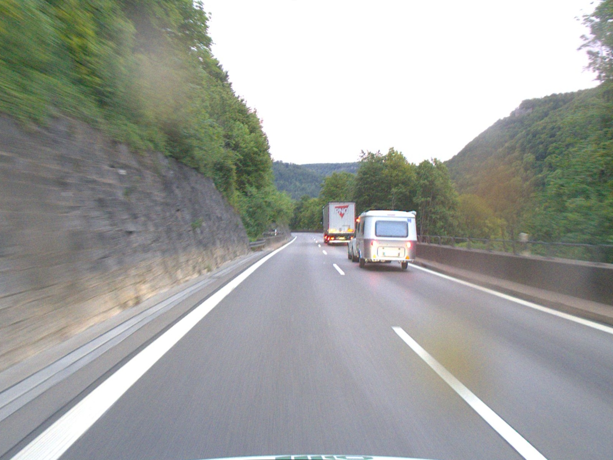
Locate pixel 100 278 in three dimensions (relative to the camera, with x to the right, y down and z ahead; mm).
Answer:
(-3473, 776, 10339)

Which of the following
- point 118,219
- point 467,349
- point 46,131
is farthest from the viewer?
point 118,219

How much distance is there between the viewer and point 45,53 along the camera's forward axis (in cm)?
1049

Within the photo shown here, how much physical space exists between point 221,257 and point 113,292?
14420mm

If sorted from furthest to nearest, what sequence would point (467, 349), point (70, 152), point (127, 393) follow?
point (70, 152)
point (467, 349)
point (127, 393)

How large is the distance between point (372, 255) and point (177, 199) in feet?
24.2

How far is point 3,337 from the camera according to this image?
6.56m

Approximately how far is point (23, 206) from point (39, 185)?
82 cm

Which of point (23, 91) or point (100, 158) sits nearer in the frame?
point (23, 91)

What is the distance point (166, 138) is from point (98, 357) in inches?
581

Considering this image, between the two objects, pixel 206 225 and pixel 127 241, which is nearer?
pixel 127 241

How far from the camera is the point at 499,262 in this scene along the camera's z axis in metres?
19.2

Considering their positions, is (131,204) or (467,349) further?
(131,204)

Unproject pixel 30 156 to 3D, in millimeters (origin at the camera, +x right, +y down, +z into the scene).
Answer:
(-4131, -1040, 9143)

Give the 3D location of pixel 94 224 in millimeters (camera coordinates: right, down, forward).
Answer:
(-3814, -92, 11034)

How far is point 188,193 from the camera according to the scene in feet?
74.4

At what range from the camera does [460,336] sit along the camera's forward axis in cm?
914

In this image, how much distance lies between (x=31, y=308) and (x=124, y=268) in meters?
4.42

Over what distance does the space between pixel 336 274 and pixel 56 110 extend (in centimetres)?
1207

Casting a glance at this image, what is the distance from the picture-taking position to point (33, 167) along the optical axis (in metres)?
9.04

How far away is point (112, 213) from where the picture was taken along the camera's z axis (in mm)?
12345

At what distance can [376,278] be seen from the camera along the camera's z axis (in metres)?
19.8

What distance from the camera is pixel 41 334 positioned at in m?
7.48
